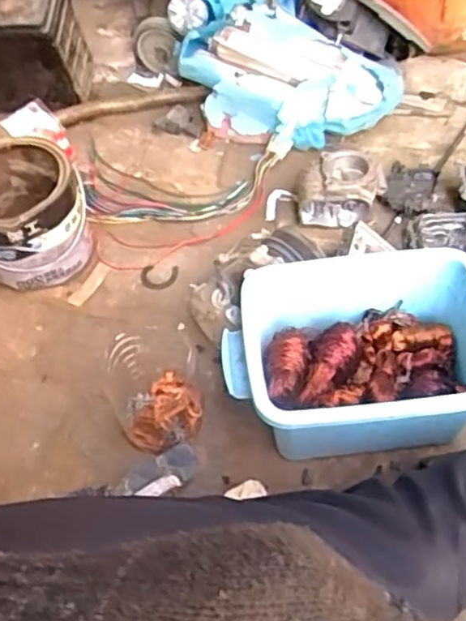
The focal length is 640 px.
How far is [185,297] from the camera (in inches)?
35.58

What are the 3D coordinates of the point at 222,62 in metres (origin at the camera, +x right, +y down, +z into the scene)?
(-0.016, -0.390, 1.013)

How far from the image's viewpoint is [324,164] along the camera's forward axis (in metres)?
0.958

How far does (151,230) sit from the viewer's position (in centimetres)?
99.4

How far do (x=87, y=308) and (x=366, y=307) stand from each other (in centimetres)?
40.0

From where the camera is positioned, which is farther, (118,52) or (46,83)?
(118,52)

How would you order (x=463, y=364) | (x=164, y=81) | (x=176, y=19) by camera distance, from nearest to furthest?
(x=463, y=364) < (x=176, y=19) < (x=164, y=81)

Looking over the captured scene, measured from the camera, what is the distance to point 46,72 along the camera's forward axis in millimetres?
1088

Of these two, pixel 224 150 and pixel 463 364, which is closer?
pixel 463 364

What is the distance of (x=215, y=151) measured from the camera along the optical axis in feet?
3.548

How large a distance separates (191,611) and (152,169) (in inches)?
39.57

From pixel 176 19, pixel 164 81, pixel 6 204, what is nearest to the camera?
pixel 6 204

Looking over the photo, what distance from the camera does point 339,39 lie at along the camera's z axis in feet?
3.320

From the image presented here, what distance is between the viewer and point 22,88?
1133 mm

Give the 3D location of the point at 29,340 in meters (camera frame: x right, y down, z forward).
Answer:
(-0.278, 0.040, 0.894)

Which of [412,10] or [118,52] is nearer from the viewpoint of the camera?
[412,10]

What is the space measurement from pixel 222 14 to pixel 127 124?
0.243m

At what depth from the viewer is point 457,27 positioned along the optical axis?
3.332 ft

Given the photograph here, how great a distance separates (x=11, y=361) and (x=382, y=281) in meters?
0.500

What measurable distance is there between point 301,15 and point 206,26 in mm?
162

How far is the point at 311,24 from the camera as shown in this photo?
1.032m

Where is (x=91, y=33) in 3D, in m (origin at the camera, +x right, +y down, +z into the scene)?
(-0.286, -0.564, 1.329)

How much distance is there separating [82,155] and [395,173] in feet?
1.694
